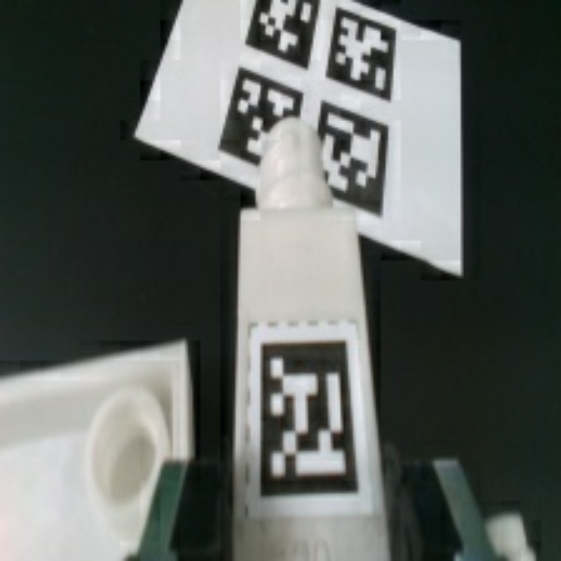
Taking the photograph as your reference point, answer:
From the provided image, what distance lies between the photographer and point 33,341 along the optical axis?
206 millimetres

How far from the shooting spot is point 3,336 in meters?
0.205

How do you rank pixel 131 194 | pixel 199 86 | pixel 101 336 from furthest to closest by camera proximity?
1. pixel 199 86
2. pixel 131 194
3. pixel 101 336

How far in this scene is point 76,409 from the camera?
180 millimetres

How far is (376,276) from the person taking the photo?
23.7 cm

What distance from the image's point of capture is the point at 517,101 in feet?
0.978

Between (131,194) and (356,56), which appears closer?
(131,194)

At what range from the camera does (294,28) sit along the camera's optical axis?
30.2cm

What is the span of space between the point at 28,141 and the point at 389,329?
0.750ft

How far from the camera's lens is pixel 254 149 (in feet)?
0.853

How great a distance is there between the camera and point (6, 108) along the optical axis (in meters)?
0.253

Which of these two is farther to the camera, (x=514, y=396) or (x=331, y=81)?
(x=331, y=81)

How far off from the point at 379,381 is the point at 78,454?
0.152 m

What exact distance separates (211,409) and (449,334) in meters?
0.136

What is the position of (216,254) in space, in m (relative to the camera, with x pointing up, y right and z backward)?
(0.007, -0.040, -0.232)

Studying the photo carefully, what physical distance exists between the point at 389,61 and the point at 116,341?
8.69 inches

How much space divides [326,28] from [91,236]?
18.8 cm

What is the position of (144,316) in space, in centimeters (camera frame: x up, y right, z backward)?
(-1.3, -7.6, -21.6)

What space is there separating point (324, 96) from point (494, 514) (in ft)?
0.587

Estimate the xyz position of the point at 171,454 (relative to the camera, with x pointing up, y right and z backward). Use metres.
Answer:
(-0.042, -0.047, -0.165)

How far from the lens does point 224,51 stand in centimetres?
28.7

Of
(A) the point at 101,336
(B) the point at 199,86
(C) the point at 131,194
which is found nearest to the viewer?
(A) the point at 101,336

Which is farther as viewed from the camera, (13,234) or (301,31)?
(301,31)
